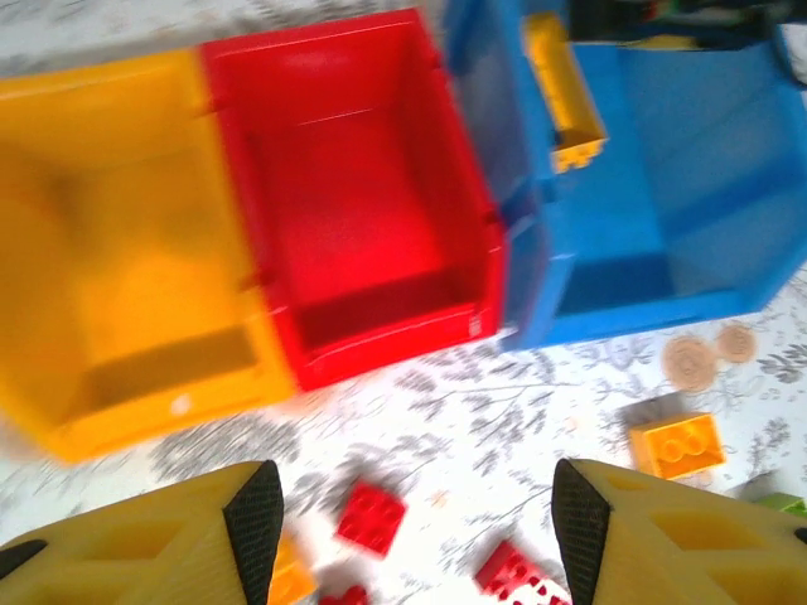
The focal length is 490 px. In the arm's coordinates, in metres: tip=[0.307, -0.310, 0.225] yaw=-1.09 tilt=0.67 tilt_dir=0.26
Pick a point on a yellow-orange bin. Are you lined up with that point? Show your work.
Yellow-orange bin: pixel (139, 337)
Going straight down, the gripper lands at: (355, 430)
Offset right in the picture ~ -0.127 m
Offset up in the picture ~ 0.055 m
Picture right, in the arm's axes = (cos(yaw), sin(yaw)) = (cos(-1.09), sin(-1.09)) = (0.462, -0.887)
Picture up, in the arm's axes = (-sin(yaw), cos(yaw)) = (0.887, 0.462)
Move = offset right * picture right + offset up * picture up = -0.127 * (0.462, -0.887) + 0.055 * (0.887, 0.462) = (-0.010, 0.138) m
Target = tip + move = (0.307, -0.310) + (-0.010, 0.138) = (0.297, -0.172) m
Length of the move = sqrt((-0.010)**2 + 0.138**2) = 0.138 m
Lined up (within 0.02 m)? 0.138 >= 0.02, so no
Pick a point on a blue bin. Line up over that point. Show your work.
Blue bin: pixel (679, 227)
Going straight down, the gripper lands at: (355, 430)
Offset right in the picture ~ 0.215 m
Offset up in the picture ~ 0.128 m
Picture right, in the arm's axes = (cos(yaw), sin(yaw)) = (cos(-1.09), sin(-1.09)) = (0.462, -0.887)
Picture up, in the arm's axes = (-sin(yaw), cos(yaw)) = (0.887, 0.462)
Move = offset right * picture right + offset up * picture up = 0.215 * (0.462, -0.887) + 0.128 * (0.887, 0.462) = (0.213, -0.132) m
Target = tip + move = (0.307, -0.310) + (0.213, -0.132) = (0.520, -0.442) m
Length of the move = sqrt(0.213**2 + (-0.132)**2) = 0.251 m
Already lined up (within 0.02 m)? 0.251 >= 0.02, so no
